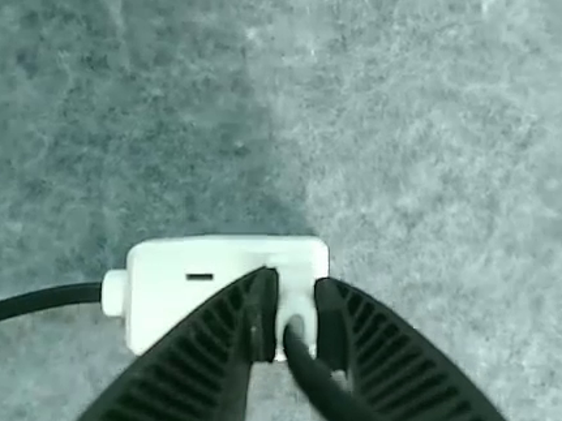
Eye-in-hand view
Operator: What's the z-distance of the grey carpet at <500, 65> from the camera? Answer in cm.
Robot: 17.2 centimetres
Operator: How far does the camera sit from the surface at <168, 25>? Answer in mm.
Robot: 176 millimetres
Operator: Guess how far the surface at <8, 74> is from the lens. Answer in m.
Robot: 0.181 metres
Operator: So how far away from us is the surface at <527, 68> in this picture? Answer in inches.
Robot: 6.7 inches
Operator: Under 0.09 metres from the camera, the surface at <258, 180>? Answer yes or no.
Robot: No
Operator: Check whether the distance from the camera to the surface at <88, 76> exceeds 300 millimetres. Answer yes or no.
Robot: No
